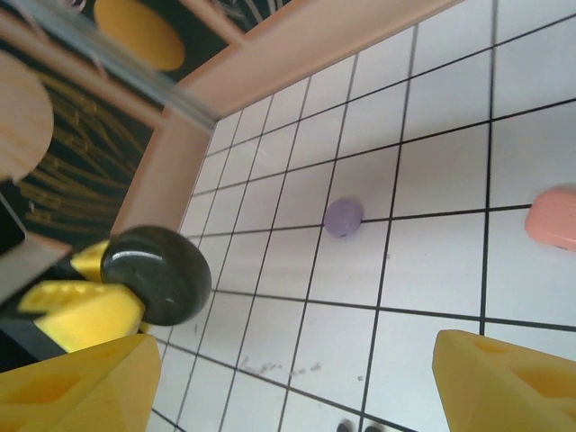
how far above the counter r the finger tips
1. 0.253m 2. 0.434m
1.
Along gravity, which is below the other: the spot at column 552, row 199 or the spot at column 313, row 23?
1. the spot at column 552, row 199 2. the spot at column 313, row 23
1.
